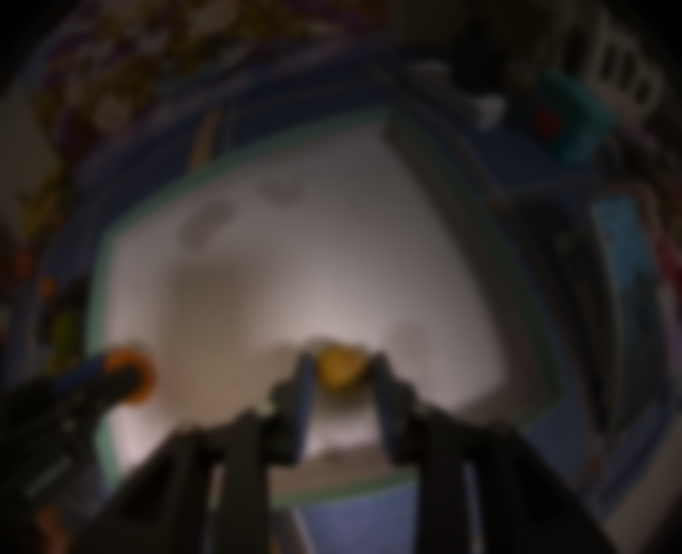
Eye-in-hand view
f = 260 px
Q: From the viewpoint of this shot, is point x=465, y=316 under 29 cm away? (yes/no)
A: Yes.
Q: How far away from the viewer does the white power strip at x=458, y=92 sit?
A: Roughly 18.0 cm.
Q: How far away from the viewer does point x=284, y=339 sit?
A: About 14.2 cm.
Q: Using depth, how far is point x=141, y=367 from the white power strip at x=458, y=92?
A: It comes to 34.9 cm.
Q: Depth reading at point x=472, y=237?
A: Point x=472, y=237 sits about 14.1 cm away.
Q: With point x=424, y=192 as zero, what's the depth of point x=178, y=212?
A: That's about 2.7 cm.
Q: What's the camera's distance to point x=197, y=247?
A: 17.6 cm from the camera.
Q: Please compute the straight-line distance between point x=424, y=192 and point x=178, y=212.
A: About 20.3 cm.
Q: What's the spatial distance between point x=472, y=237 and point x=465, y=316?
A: They're about 4.8 cm apart.
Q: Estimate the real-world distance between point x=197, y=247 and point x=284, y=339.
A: approx 10.4 cm
